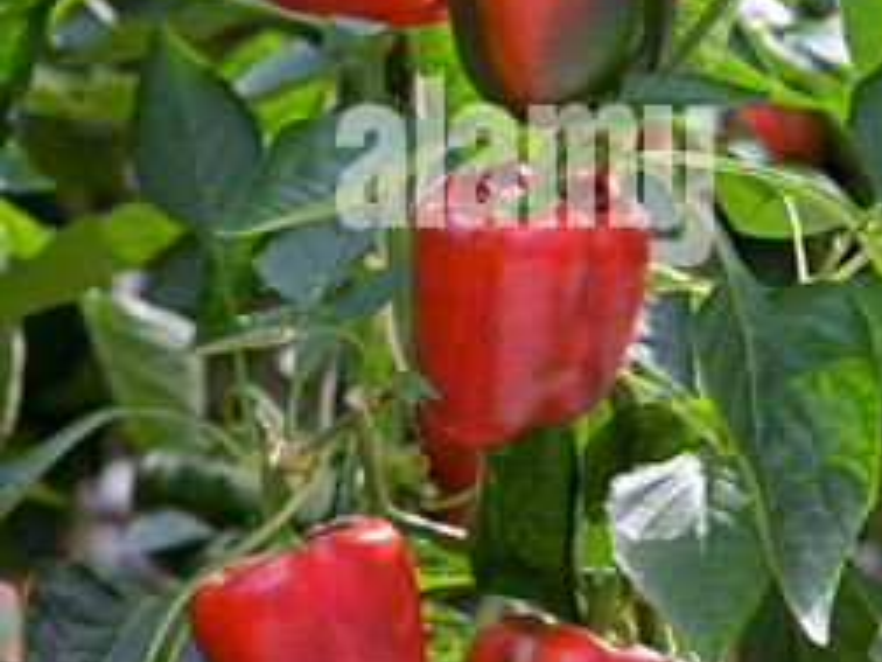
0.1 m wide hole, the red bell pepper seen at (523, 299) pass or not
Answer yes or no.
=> yes
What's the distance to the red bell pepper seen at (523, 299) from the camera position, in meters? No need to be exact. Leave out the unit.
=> 1.7
